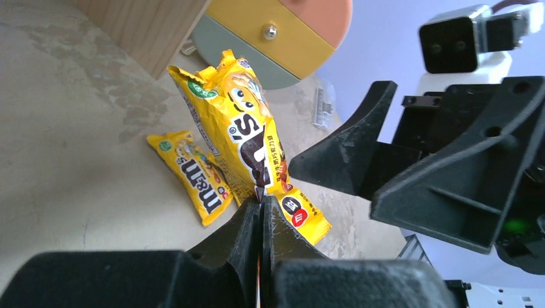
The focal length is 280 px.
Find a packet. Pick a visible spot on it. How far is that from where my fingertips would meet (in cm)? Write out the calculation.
Where the fingertips would meet: at (262, 203), depth ≈ 14.8 cm
Packet: at (193, 167), depth ≈ 35.0 cm
Ahead = object depth - fingertip depth = 35.0 - 14.8 = 20.2 cm
Right of the fingertips ≈ -9.7 cm
Down from the fingertips ≈ -1.2 cm
Distance = sqrt(ahead^2 + right^2 + down^2) = sqrt(20.2^2 + (-9.7)^2 + (-1.2)^2) = 22.4 cm
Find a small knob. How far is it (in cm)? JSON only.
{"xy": [269, 29], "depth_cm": 39.9}
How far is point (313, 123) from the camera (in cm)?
64.7
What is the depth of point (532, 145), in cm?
14.5
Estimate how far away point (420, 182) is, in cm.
13.2
